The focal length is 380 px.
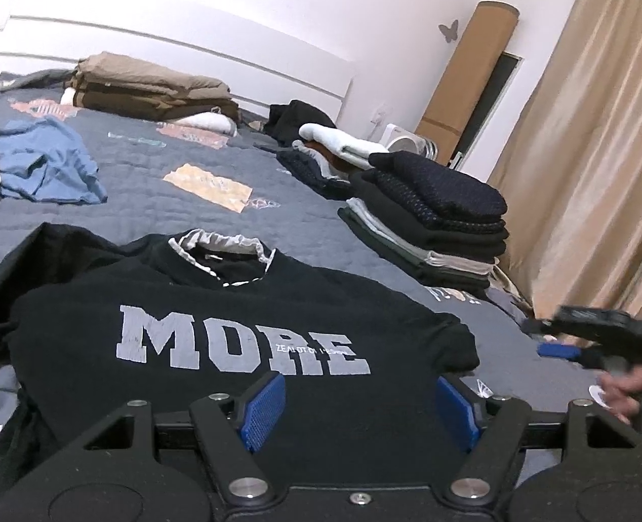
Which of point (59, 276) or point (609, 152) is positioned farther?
point (609, 152)

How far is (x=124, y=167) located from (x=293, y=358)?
1.989ft

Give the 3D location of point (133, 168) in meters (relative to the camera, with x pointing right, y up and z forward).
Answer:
(-0.413, 0.205, 0.740)

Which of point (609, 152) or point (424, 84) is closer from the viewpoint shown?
point (609, 152)

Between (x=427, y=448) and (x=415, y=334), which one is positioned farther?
(x=415, y=334)

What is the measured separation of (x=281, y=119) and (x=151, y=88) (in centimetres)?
63.1

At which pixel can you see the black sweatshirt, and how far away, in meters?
(229, 343), 0.360 meters

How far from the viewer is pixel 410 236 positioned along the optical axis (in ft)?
2.471

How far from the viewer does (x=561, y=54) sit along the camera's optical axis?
1.389m

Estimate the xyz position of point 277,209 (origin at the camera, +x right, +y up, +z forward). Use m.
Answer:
(-0.099, 0.116, 0.850)

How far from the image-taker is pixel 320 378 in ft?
1.241

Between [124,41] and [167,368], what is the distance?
1.548 m

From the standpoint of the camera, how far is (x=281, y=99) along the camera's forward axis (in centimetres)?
168.6

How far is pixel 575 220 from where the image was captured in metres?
1.291

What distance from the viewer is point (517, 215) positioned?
1564mm

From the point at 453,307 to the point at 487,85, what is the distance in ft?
5.538

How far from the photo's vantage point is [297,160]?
121.5cm

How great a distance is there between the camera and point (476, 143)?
73.23 inches
